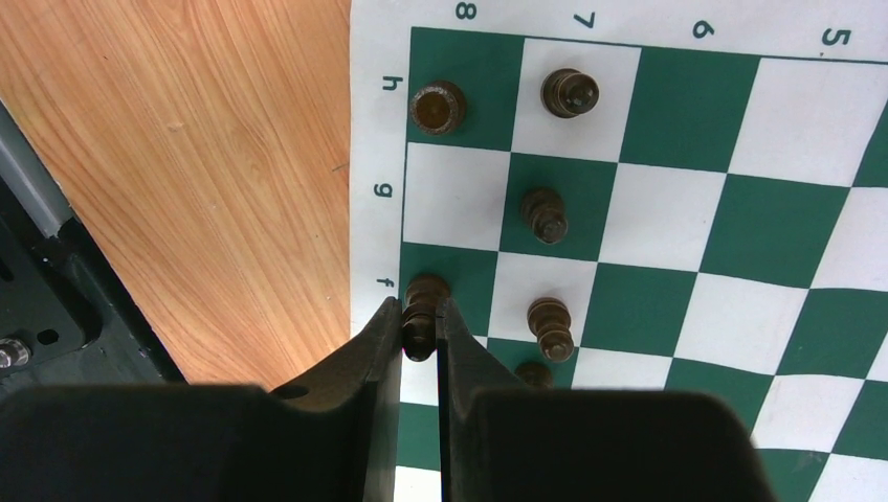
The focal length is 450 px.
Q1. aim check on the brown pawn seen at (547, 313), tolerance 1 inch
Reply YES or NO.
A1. NO

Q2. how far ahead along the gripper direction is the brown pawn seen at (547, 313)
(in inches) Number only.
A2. 0.3

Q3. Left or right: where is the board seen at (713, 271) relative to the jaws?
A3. right

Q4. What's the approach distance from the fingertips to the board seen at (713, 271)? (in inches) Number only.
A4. 0.7

